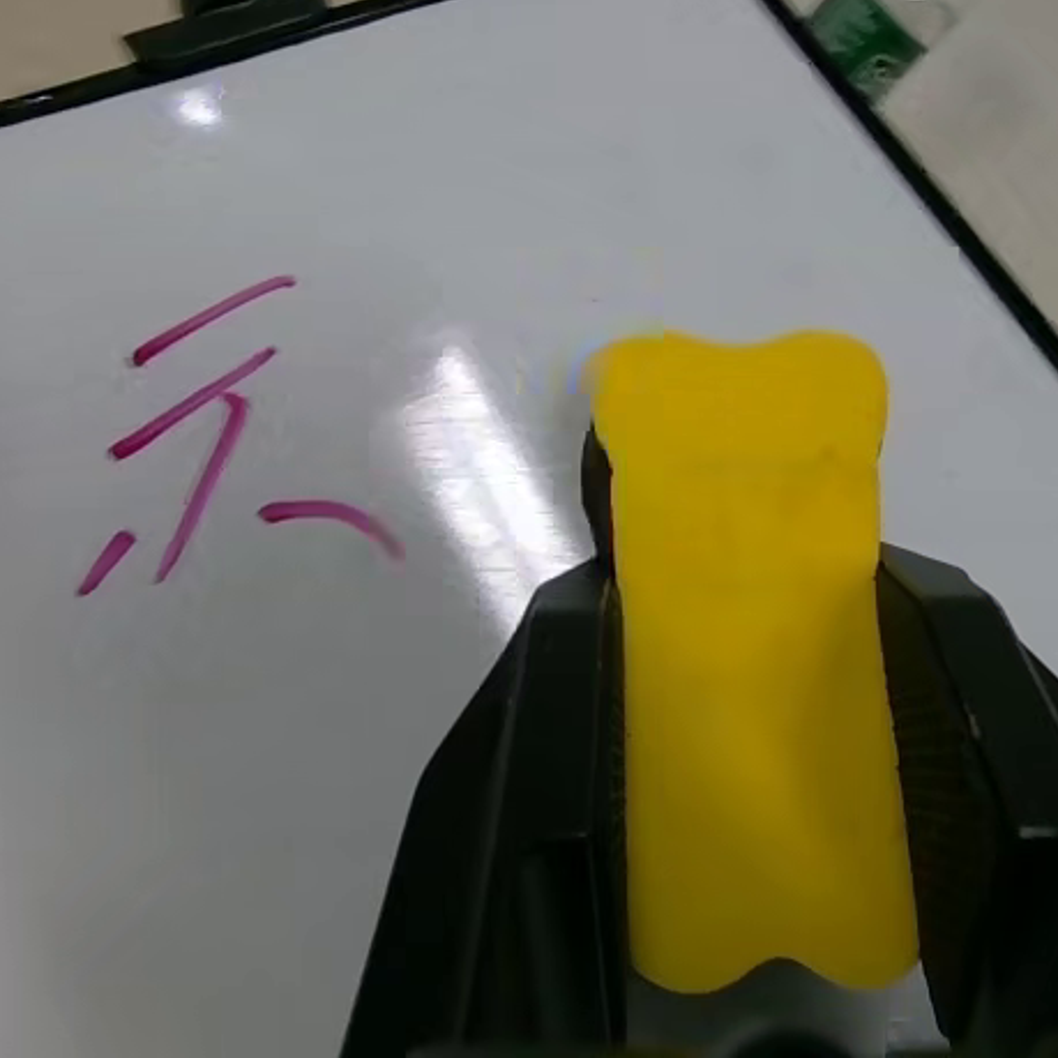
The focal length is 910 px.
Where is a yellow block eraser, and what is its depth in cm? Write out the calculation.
Location: (750, 690)
Edge pixels: (737, 345), (772, 959)
Span in the image = √((772 - 737)² + (959 - 345)²) = 615 px
True span ≈ 6.1 cm
Depth = focal length × true span / span in the image = 910 × 6.1 / 615 = 9.0 cm
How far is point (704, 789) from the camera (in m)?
0.081
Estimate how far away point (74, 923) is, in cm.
8.9
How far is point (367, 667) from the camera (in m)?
0.104
